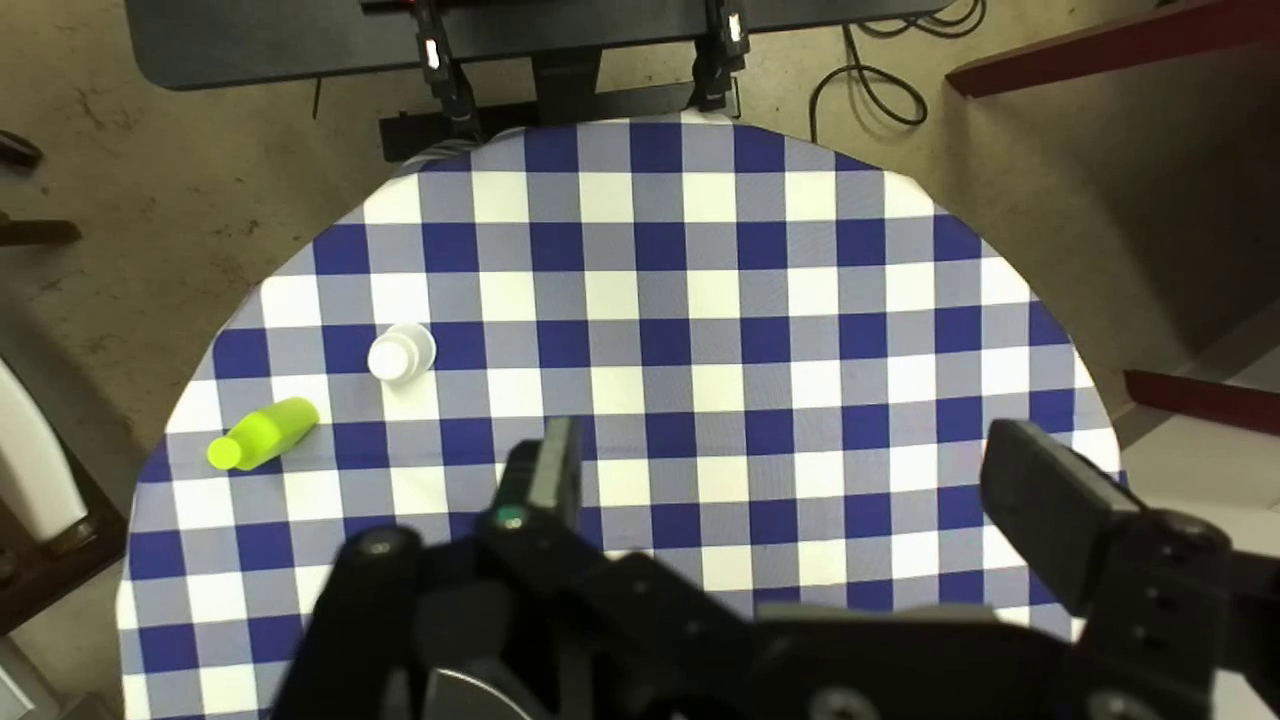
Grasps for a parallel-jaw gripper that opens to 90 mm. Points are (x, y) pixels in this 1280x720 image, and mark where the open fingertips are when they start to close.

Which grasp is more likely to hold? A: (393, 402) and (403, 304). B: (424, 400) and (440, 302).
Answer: A

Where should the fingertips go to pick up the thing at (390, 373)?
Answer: [[383, 321], [417, 386]]

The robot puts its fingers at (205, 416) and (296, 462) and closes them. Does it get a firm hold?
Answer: Yes

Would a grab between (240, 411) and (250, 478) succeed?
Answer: Yes

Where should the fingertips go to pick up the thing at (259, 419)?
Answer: [[219, 421], [282, 459]]

